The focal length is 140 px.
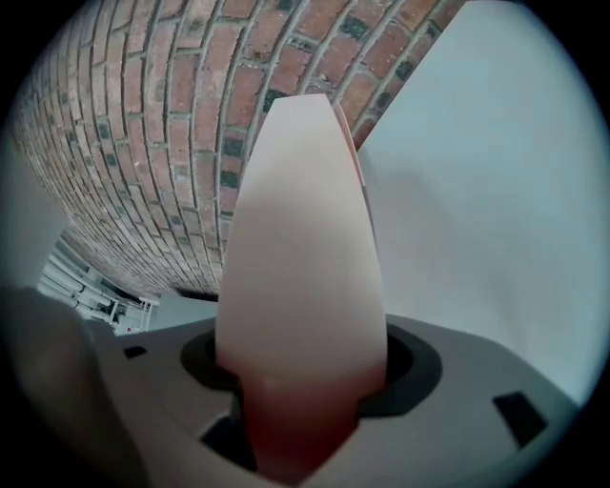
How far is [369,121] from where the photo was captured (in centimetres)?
20.9

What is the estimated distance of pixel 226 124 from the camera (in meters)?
0.20

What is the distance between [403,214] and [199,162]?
0.39m

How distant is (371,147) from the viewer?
21.5 cm

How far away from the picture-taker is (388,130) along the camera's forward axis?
0.589ft

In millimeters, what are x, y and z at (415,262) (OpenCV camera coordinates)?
(138, 26, 154)

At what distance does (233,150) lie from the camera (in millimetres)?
242

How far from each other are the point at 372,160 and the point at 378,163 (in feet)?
0.06

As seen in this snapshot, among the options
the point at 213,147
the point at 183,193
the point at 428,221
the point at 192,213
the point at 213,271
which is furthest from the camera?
the point at 213,271

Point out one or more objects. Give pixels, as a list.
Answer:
- board (305, 248)

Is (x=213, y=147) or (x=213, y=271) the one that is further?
(x=213, y=271)

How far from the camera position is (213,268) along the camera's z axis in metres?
0.64

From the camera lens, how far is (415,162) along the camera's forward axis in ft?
0.48

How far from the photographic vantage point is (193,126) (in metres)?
0.18

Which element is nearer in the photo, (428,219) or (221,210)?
(428,219)

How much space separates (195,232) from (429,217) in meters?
0.59

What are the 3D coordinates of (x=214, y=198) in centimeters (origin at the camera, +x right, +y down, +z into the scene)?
(-23.2, -11.1, 32.9)

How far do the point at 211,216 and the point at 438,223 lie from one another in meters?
0.50
